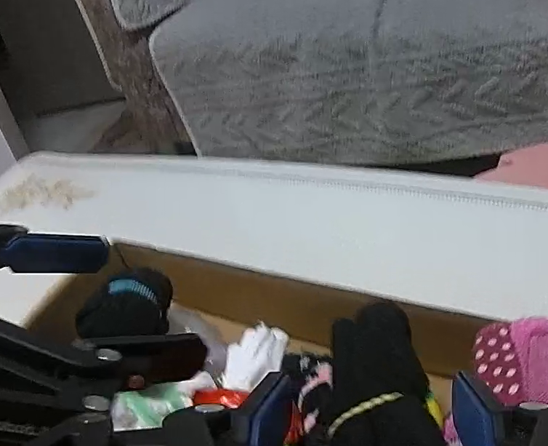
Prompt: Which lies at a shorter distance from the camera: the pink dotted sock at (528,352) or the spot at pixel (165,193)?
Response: the pink dotted sock at (528,352)

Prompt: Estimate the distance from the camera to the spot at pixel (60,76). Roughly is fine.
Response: 229 cm

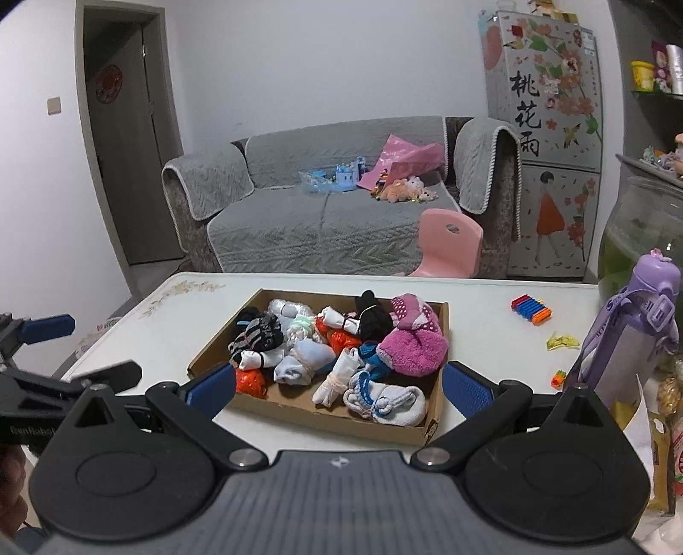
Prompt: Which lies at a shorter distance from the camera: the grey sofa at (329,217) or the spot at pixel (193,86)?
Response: the grey sofa at (329,217)

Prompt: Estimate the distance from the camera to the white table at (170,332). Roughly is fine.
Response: 55 cm

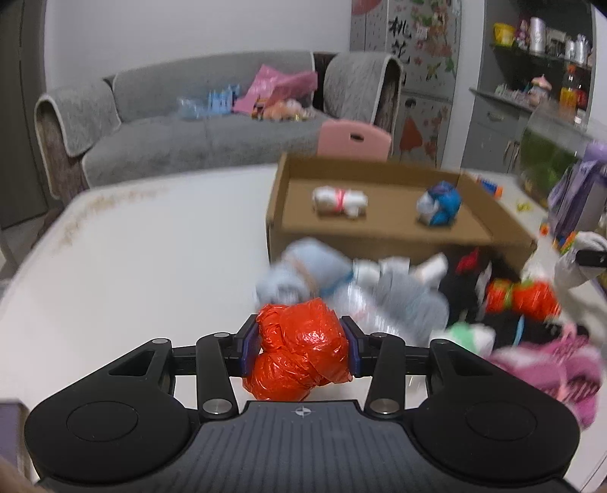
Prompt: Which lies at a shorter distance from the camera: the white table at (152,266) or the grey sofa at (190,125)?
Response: the white table

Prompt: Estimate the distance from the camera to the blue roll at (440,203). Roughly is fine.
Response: 34 cm

